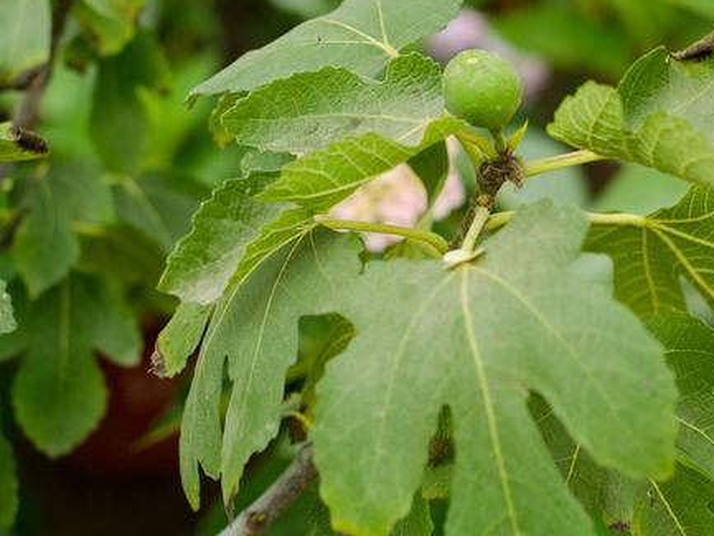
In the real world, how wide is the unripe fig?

2.3 centimeters

